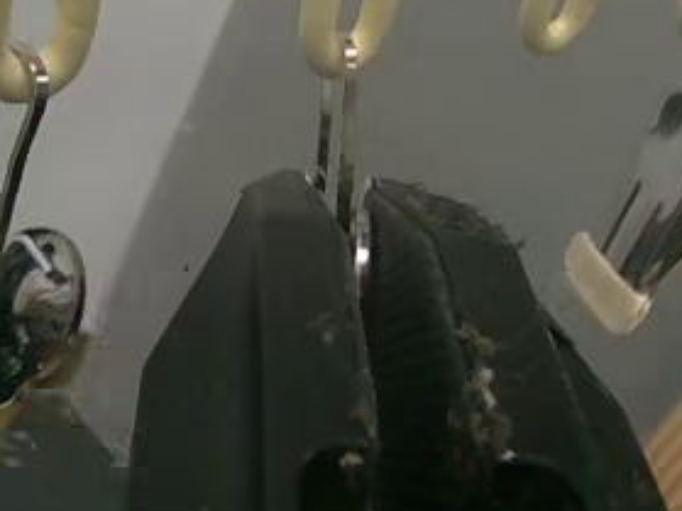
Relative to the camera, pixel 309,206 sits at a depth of 3.4in.
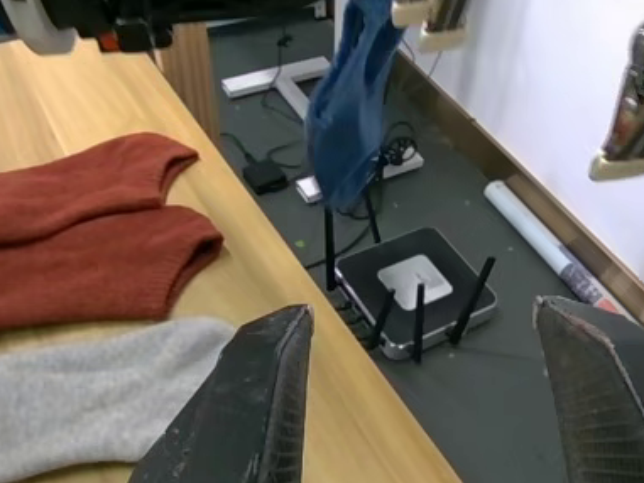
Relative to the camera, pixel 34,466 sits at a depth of 12.9in.
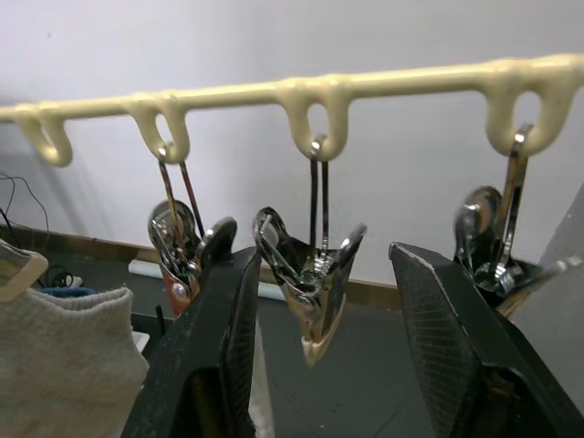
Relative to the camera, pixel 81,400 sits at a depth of 7.7in.
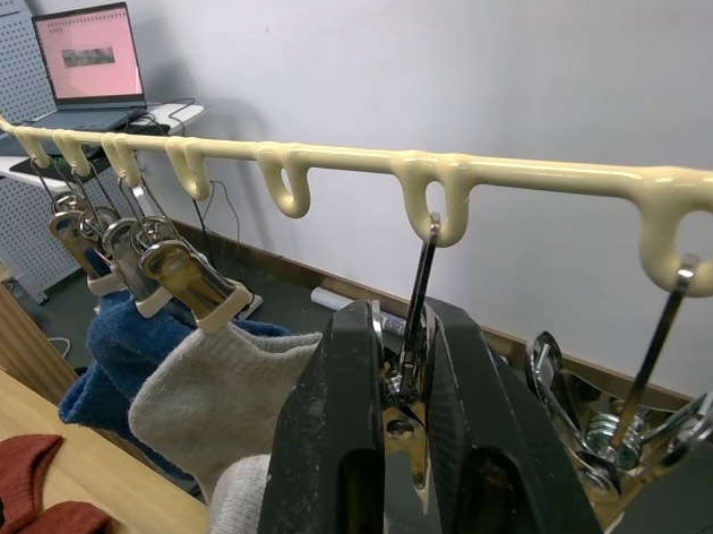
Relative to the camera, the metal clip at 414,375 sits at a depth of 3.6in.
